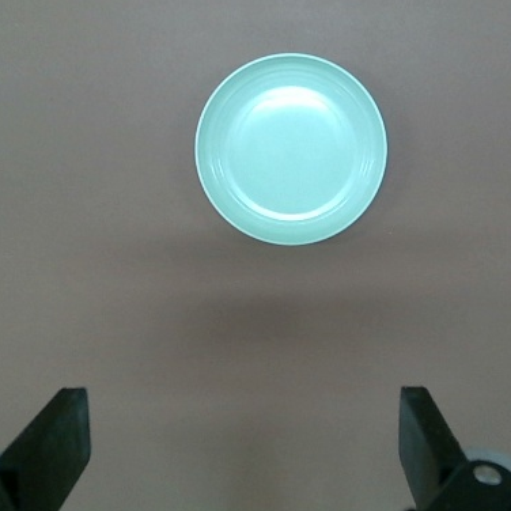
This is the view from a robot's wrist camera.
Q: For my lab report, what is the width of the round mint-green plate located at <291, 132>, in cm? Answer in JSON.
A: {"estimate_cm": 19.6}
Q: How far from the camera would you say the round mint-green plate located at <291, 132> is, in cm? Answer in JSON.
A: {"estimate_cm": 56.0}
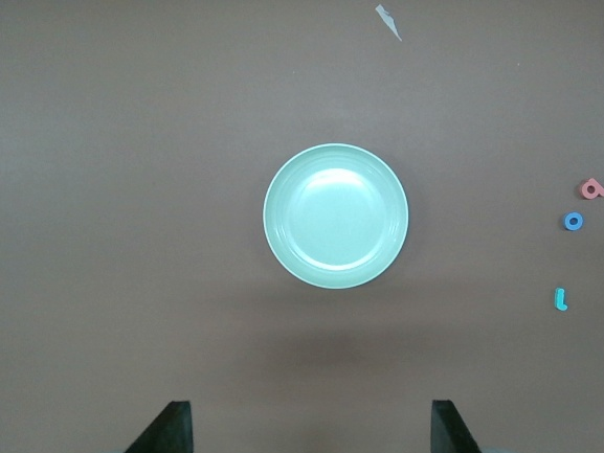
Q: How far from the camera would you say the round mint-green plate located at <336, 213> is, in cm? Answer in JSON.
A: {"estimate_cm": 57.1}
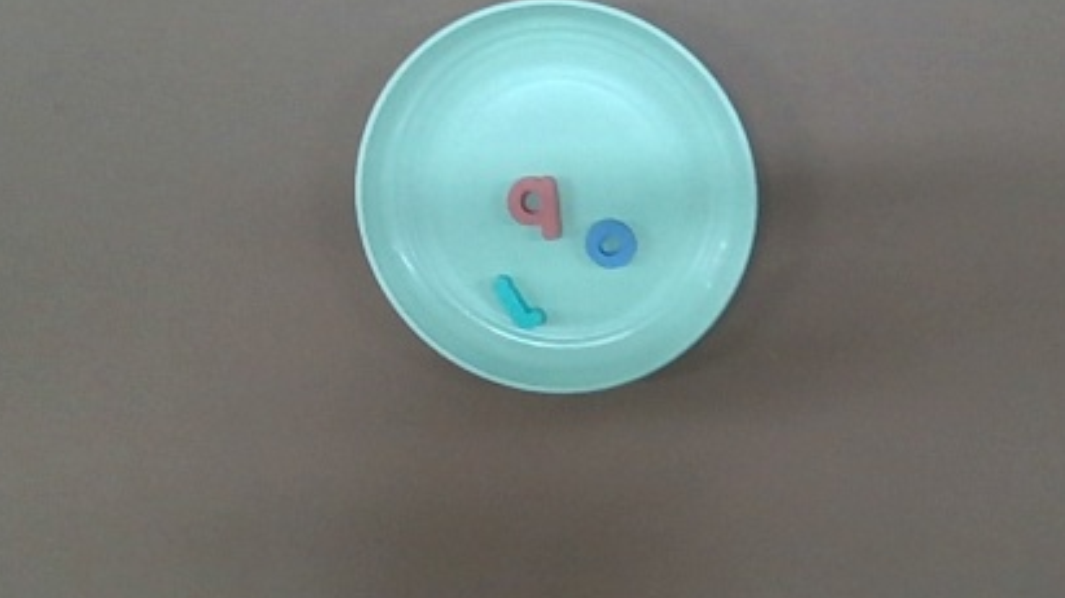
Q: How far from the camera would you say the round mint-green plate located at <571, 91> is, in cm? Answer in JSON.
A: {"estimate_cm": 49.9}
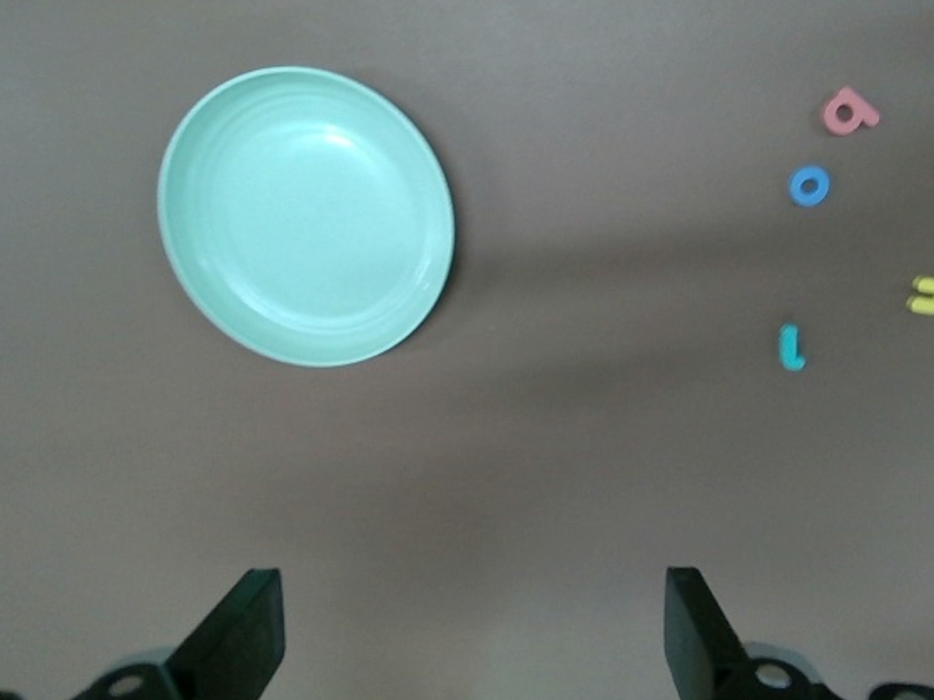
Q: How far from the camera would you say the round mint-green plate located at <304, 202> is, in cm? Answer in JSON.
A: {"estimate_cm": 44.2}
